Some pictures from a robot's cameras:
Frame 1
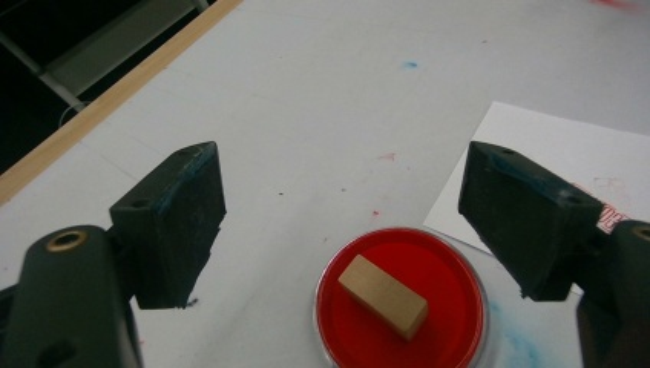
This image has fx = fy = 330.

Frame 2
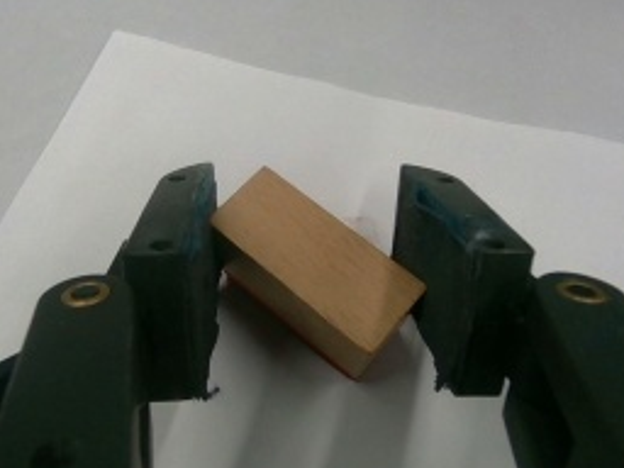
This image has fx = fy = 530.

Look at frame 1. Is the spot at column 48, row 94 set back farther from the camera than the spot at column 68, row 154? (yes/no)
yes

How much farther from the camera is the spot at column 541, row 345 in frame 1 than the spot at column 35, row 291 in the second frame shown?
3.6 cm

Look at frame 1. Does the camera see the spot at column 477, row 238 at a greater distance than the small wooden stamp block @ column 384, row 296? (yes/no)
yes

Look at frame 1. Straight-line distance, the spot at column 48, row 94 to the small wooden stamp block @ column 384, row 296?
165.0 cm

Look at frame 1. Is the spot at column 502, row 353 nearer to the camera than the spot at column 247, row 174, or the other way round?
the spot at column 502, row 353

